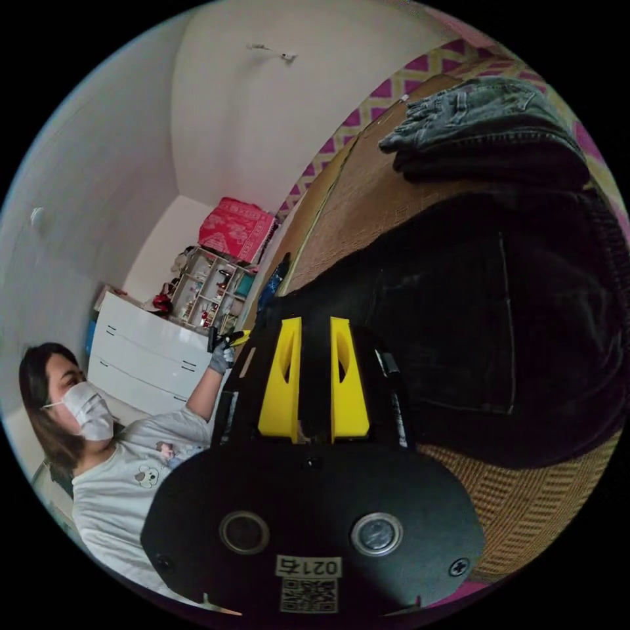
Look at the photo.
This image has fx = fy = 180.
How far is the point at (x=244, y=273) beyond the point at (x=161, y=344) as seen from the camera?
=> Around 1.18m.
From the camera's point of view, is the point at (x=213, y=276) more than 8m away?
=> No.
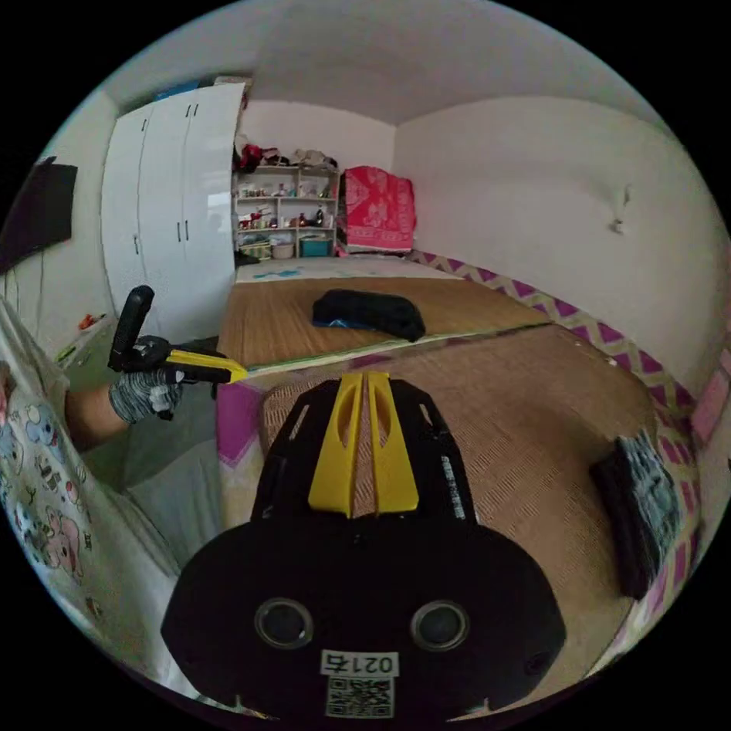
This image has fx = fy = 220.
From the camera's point of view, is the point at (x=263, y=205) more than 1m away?
=> Yes.
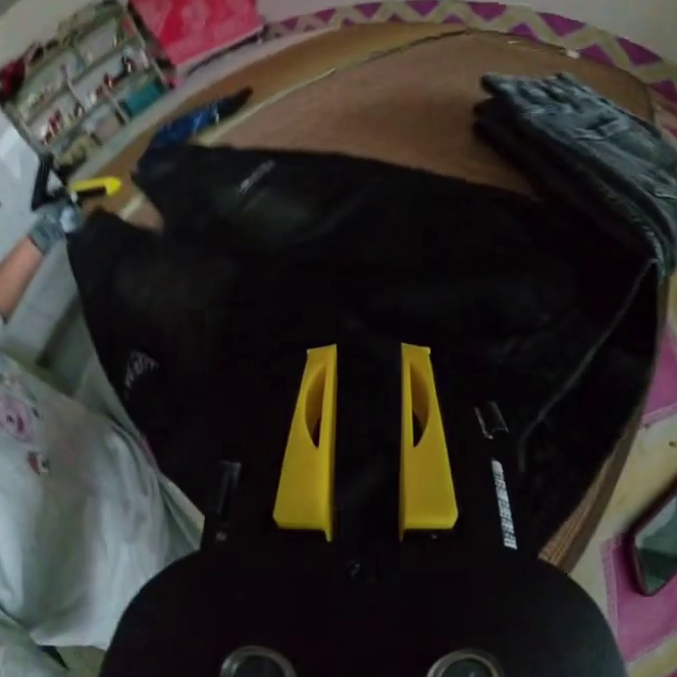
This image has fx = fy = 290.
From the camera's point of view, is the point at (x=150, y=381) more than 0.2m away?
=> Yes.
